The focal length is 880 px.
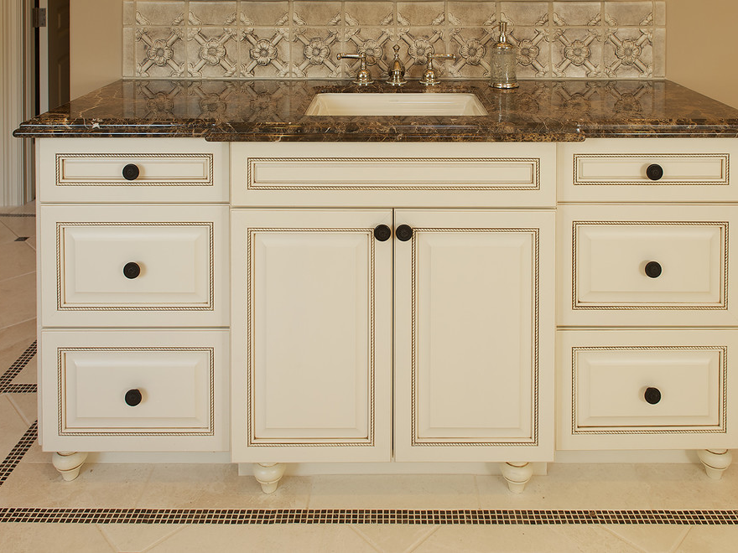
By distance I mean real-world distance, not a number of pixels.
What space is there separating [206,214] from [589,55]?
1.20 meters

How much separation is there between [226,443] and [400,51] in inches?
46.1

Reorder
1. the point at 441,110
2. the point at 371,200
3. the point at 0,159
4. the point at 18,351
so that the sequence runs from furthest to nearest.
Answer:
1. the point at 0,159
2. the point at 18,351
3. the point at 441,110
4. the point at 371,200

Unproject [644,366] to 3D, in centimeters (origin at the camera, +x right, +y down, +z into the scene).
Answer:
(61, 20, 194)

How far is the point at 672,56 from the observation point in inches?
96.2

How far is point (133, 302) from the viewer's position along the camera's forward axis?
6.34 feet

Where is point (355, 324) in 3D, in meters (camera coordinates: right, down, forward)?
(-0.03, 0.10, 1.90)

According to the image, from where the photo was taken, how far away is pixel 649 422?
197 cm

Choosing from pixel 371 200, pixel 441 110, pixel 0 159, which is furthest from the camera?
pixel 0 159

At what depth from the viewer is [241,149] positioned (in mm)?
1824

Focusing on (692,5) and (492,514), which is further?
(692,5)

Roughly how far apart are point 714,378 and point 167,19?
5.56 feet

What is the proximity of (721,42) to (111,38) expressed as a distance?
5.57 feet

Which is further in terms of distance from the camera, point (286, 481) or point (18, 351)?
point (18, 351)

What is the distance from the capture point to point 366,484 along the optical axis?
2043 mm

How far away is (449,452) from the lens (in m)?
1.95

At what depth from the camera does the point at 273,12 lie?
2440mm

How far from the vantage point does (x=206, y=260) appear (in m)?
1.91

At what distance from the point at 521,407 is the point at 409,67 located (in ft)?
3.40

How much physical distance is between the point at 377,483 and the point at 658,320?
734 millimetres

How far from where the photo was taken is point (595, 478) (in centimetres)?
206

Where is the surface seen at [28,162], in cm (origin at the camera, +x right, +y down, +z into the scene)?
(-187, -63, 488)

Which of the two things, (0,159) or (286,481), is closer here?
(286,481)
